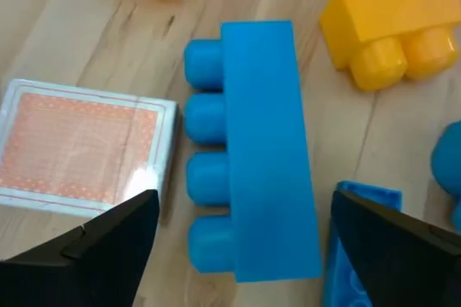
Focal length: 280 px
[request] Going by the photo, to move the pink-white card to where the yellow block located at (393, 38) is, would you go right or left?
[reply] Right
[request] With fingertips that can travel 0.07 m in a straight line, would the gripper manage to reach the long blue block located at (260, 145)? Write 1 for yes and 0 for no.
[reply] 1
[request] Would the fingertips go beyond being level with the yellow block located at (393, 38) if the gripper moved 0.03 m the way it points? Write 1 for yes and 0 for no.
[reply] 0
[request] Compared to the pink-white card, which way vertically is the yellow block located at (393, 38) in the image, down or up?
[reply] Up
